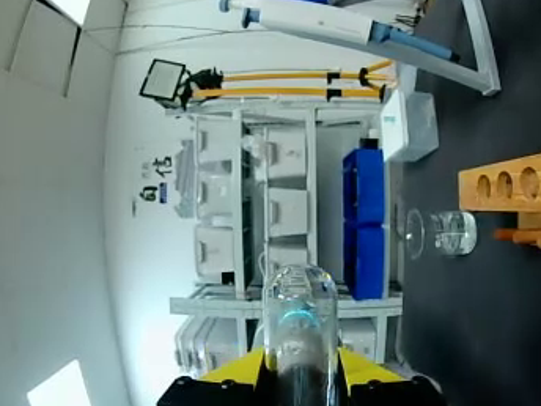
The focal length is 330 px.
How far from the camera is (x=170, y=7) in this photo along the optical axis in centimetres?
253.8

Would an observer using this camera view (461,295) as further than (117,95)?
No

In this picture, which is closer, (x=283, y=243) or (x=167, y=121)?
(x=283, y=243)

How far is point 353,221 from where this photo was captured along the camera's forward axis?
2112 millimetres

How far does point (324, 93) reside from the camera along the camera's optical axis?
1691mm

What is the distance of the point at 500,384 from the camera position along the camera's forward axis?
0.872 ft

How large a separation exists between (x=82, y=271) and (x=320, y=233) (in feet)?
6.031

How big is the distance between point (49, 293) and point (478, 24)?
8.013 ft

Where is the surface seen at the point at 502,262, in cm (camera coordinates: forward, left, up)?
(30.3, -25.9, -6.2)

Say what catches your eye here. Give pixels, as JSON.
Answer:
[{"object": "beaker", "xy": [453, 232]}]

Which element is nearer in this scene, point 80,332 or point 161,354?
point 80,332

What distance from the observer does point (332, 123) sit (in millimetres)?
2276

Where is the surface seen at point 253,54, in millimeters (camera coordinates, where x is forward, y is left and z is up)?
(2420, 149, 1164)

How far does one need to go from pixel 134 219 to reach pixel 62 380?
4.507 feet

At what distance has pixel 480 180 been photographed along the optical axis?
224mm

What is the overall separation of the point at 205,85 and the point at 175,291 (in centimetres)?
155.0

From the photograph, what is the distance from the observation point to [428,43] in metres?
0.258

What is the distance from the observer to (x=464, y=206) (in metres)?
0.252
